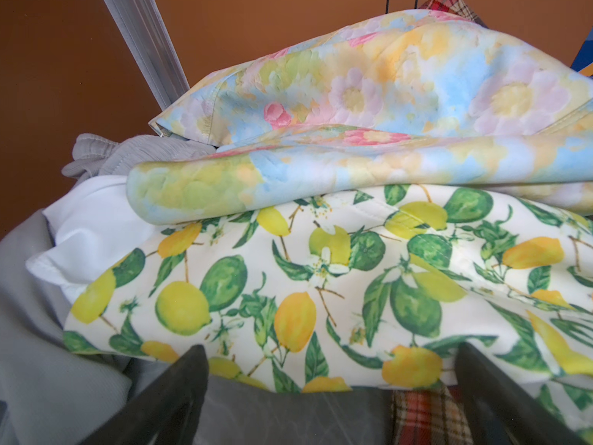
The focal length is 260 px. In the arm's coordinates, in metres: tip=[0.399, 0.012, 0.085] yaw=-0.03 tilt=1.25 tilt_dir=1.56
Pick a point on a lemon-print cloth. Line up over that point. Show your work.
Lemon-print cloth: pixel (335, 292)
Spot straight below the gripper: (331, 367)
Gap right in the image ≈ 0.002 m
Gap up in the image ≈ 0.025 m
Image right, in the arm's axes = (cos(yaw), sin(yaw)) = (cos(-0.03), sin(-0.03)) = (1.000, -0.030)
Image up, in the arm's axes = (-sin(yaw), cos(yaw)) = (0.030, 1.000)
Move = gap right × image right + gap up × image up = 0.002 × (1.000, -0.030) + 0.025 × (0.030, 1.000) = (0.003, 0.025) m
Target = tip + move = (0.399, 0.012) + (0.003, 0.025) = (0.402, 0.037) m
Length of the move = √(0.003² + 0.025²) = 0.025 m
Lined up to begin with (within 0.02 m)? 0.025 ≥ 0.02, so no
